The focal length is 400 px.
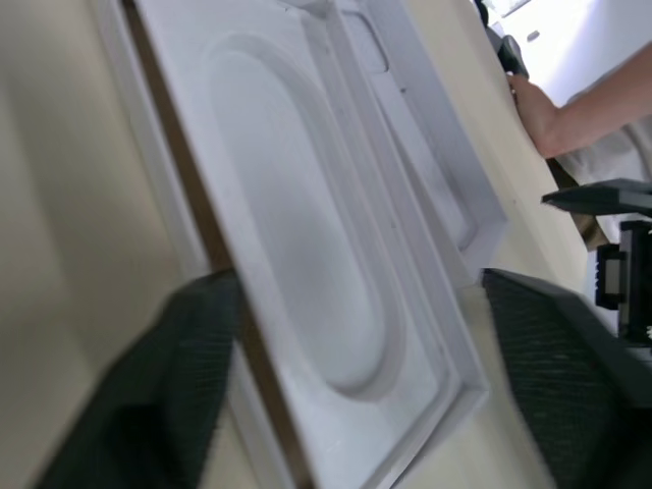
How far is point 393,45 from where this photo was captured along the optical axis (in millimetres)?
291

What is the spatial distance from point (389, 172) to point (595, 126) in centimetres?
52.9

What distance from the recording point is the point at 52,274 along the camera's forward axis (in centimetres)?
9.4

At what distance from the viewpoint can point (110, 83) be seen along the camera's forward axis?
117 millimetres

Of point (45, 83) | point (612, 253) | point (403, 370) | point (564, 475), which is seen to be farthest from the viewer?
point (612, 253)

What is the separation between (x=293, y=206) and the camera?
5.61 inches

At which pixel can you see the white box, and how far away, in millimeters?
[195,256], 108 millimeters

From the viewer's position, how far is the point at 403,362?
0.491 feet

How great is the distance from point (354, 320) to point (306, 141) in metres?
0.074

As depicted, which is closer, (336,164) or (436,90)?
(336,164)

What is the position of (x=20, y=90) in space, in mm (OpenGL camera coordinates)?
(-79, 40, -102)

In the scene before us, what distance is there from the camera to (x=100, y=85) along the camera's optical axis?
11.6cm

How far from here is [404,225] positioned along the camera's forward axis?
0.179 m

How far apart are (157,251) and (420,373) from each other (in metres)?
0.105

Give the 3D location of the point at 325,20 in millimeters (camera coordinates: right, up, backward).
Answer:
(-1, 111, -195)

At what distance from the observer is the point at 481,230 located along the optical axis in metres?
0.301

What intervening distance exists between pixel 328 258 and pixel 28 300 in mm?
90

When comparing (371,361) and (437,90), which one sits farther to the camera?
(437,90)
